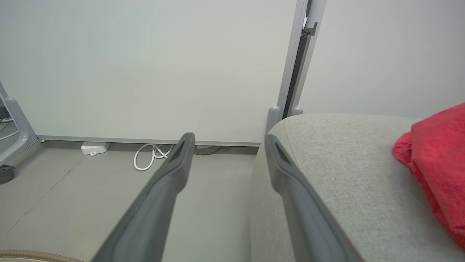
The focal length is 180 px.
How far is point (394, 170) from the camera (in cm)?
19.6
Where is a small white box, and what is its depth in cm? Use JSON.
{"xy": [92, 148], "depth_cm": 71.7}
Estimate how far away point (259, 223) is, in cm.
28.1
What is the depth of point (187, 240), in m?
0.467
